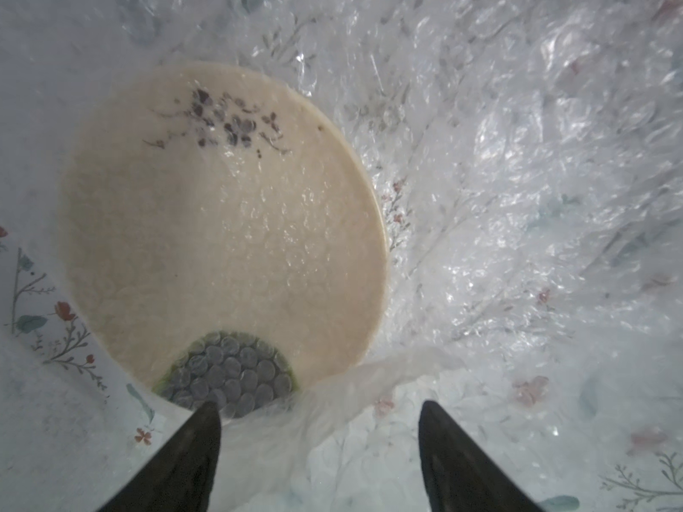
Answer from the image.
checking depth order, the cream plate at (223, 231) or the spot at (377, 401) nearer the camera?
the cream plate at (223, 231)
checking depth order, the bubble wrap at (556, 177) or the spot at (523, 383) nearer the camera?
the bubble wrap at (556, 177)
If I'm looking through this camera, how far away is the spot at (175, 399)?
about 16.6 cm
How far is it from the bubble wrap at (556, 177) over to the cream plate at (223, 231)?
about 14.5 cm
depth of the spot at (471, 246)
about 13.1 cm
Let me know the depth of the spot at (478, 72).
about 11.2 cm
